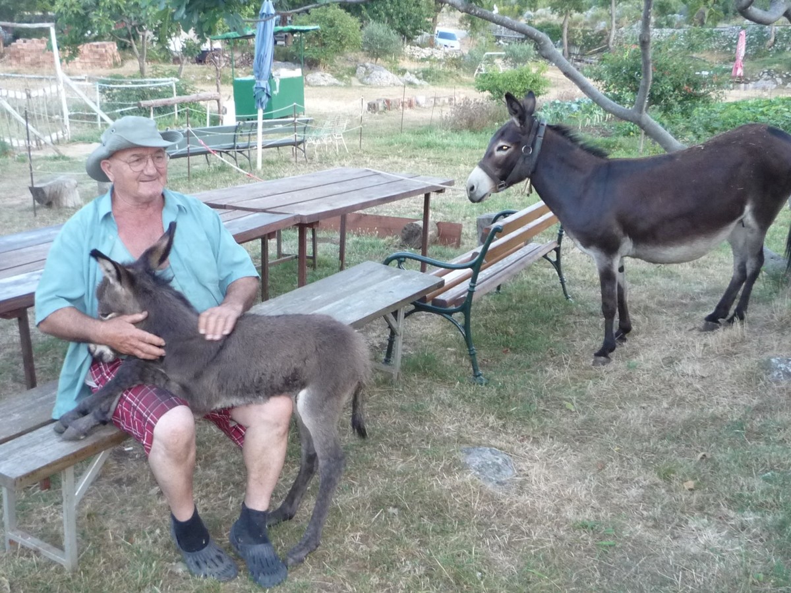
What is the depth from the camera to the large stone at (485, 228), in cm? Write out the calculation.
Edges: (492, 212), (478, 244)
Actual size across the line of sight: about 35.4 cm
Apparent size = sqrt((492 - 478)^2 + (244 - 212)^2) = 35 px
Focal length: about 700 px
Distance from the camera = focal length * actual size / apparent size = 700 * 35.4 / 35 = 708.0 cm
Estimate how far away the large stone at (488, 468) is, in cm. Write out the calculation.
Edges: (464, 447), (509, 482)
Actual size across the line of sight: about 29.9 cm
Apparent size = sqrt((509 - 464)^2 + (482 - 447)^2) = 57 px
Distance from the camera = focal length * actual size / apparent size = 700 * 29.9 / 57 = 367.2 cm
